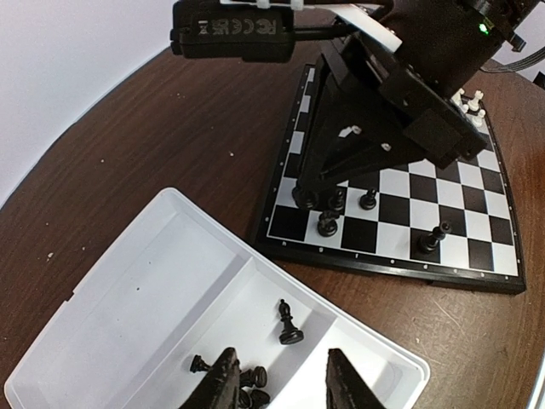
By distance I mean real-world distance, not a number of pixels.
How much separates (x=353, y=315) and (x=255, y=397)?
0.345ft

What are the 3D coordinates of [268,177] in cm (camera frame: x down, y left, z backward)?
(-3.5, 1.1, -27.8)

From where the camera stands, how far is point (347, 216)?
0.254 metres

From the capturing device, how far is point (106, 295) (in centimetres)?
23.8

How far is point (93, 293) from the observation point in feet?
0.727

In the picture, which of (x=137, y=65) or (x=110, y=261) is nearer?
(x=110, y=261)

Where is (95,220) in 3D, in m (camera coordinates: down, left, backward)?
(0.008, 0.211, -0.282)

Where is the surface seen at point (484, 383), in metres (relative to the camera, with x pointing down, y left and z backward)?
(0.156, -0.188, -0.186)

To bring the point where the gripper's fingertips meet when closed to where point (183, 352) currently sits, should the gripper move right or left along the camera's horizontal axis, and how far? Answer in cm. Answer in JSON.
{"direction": "left", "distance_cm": 8.1}

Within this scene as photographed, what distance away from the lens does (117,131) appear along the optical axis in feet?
1.145

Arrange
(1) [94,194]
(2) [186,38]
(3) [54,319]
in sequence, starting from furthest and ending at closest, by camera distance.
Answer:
(1) [94,194] > (3) [54,319] > (2) [186,38]

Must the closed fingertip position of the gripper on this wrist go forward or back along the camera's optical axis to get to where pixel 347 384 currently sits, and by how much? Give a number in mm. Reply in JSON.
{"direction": "back", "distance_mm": 25}

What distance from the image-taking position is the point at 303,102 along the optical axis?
1.078ft

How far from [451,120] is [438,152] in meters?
0.019

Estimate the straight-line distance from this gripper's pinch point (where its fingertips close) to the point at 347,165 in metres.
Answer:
0.117

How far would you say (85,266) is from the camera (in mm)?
257

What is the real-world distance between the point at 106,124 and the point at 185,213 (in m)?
0.224

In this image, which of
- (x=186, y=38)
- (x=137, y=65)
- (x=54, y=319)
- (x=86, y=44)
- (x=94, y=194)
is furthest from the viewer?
(x=137, y=65)

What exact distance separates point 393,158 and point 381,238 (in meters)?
0.113

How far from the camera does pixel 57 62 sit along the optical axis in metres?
0.312

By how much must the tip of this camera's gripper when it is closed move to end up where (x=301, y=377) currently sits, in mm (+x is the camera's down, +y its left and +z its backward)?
(77, -15, -109)

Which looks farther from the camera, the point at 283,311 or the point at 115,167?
the point at 115,167

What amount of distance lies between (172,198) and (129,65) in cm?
36.1

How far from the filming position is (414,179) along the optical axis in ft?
0.887

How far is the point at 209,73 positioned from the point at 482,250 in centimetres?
42.8

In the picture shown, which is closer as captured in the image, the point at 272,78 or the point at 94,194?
the point at 94,194

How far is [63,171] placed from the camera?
1.057 ft
